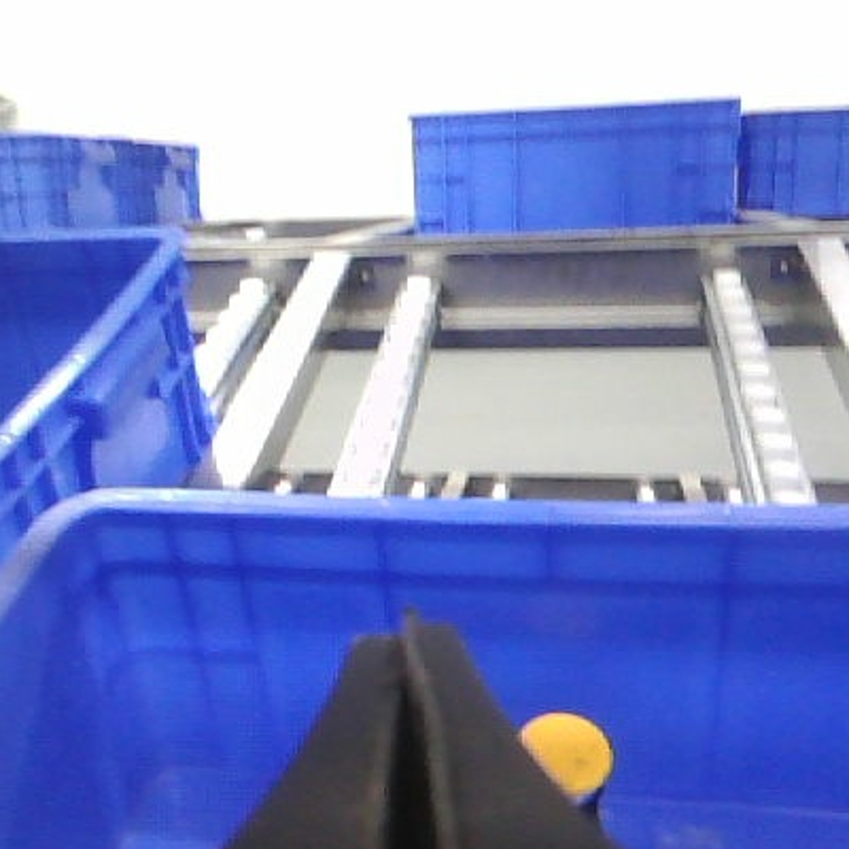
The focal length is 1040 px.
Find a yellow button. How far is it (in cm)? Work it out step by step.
Location: (567, 743)
Endpoints: (543, 715), (602, 785)
Span in the image = sqrt((602 - 543)**2 + (785 - 715)**2) = 92 px
Real span ~ 3.6 cm
Depth = focal length * real span / span in the image = 1040 * 3.6 / 92 = 40.7 cm
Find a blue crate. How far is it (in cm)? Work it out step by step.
Location: (625, 166)
Endpoints: (417, 177), (735, 161)
Span in the image = sqrt((735 - 417)**2 + (177 - 161)**2) = 318 px
Real span ~ 41.1 cm
Depth = focal length * real span / span in the image = 1040 * 41.1 / 318 = 134.4 cm
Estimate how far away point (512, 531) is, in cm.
42.2
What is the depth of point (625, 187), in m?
1.380
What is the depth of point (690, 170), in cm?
135.7
